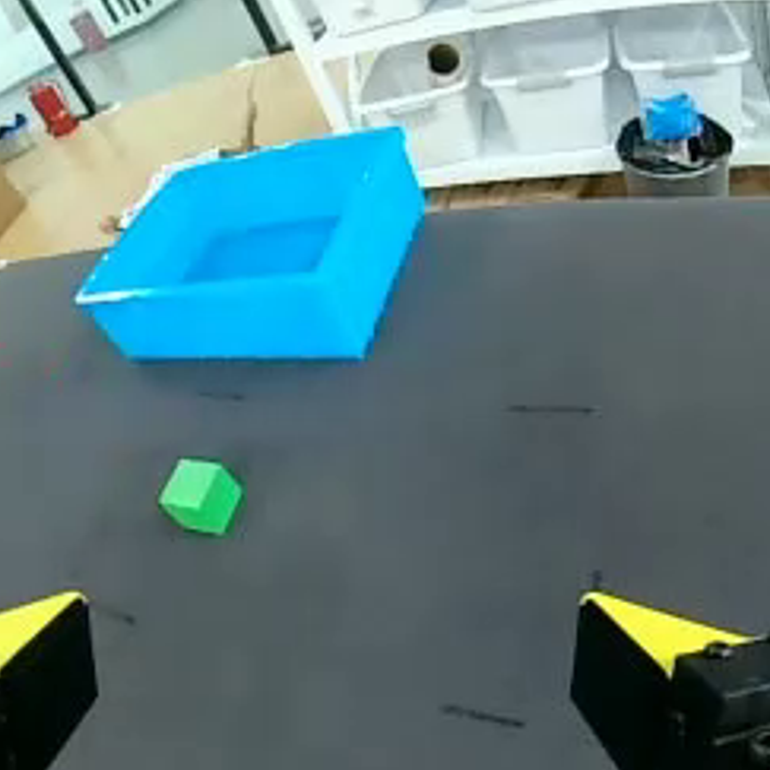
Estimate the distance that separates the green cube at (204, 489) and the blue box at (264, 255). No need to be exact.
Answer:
10 inches.
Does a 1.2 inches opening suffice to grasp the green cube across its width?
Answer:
No.
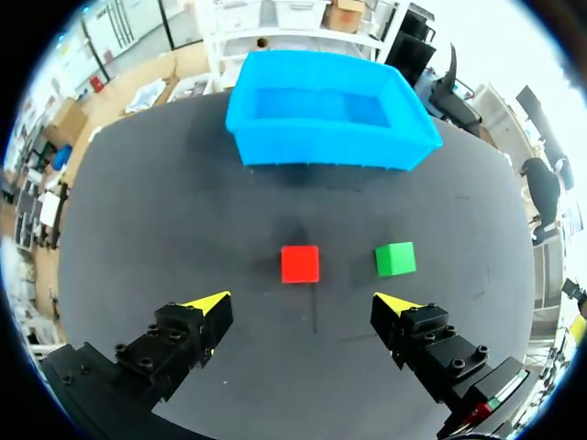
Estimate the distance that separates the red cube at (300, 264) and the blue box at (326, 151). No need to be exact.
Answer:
5 inches.
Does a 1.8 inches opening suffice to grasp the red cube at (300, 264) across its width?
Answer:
Yes.
